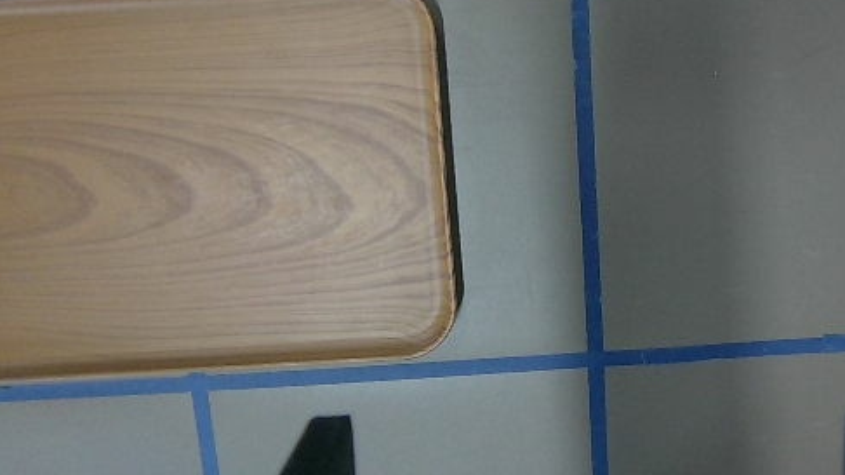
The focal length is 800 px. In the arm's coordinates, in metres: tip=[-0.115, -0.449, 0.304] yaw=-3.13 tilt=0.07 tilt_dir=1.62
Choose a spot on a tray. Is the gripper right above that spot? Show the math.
Tray: at (211, 185)
Where the gripper would land: (551, 151)
Offset right in the picture: about -0.196 m
Offset up in the picture: about -0.017 m
Picture right, in the arm's axes = (cos(yaw), sin(yaw)) = (cos(-3.13), sin(-3.13)) = (-1.000, -0.012)
Picture up, in the arm's axes = (-sin(yaw), cos(yaw)) = (0.012, -1.000)
Move = offset right * picture right + offset up * picture up = -0.196 * (-1.000, -0.012) + (-0.017) * (0.012, -1.000) = (0.196, 0.019) m
New position = tip + move = (-0.115, -0.449) + (0.196, 0.019) = (0.081, -0.430) m
Length of the move = sqrt(0.196^2 + 0.019^2) = 0.197 m
Lined up (within 0.02 m)? 0.197 >= 0.02, so no
